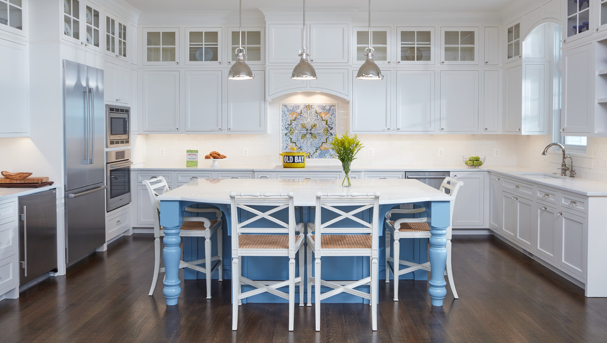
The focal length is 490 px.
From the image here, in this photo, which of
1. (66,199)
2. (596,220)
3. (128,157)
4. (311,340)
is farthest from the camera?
(128,157)

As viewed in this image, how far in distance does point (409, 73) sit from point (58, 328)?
4.94m

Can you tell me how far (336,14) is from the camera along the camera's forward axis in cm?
615

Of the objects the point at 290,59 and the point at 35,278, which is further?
the point at 290,59

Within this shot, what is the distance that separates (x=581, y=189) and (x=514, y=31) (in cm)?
286

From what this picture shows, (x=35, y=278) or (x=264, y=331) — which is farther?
(x=35, y=278)

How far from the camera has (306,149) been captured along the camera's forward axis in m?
6.85

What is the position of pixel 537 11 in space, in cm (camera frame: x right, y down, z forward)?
(263, -180, 554)

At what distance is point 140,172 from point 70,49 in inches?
79.6

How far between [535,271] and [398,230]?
69.1 inches

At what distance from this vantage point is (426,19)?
21.1ft

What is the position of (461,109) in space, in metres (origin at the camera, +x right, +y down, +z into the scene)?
(2.08, -0.82, 6.47)

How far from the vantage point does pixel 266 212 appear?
10.9 ft

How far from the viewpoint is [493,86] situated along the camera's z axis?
6.46m

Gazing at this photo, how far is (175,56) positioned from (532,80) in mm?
4490

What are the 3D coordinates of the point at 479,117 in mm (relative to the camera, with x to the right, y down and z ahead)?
(2321, -706, 6480)

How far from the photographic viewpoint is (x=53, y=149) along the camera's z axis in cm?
455

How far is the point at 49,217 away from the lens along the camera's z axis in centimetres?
436

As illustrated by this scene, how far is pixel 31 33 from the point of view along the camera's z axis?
14.9ft

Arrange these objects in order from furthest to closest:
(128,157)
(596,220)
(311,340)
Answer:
(128,157)
(596,220)
(311,340)

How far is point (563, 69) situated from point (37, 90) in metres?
4.98

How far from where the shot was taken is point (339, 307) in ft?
12.5
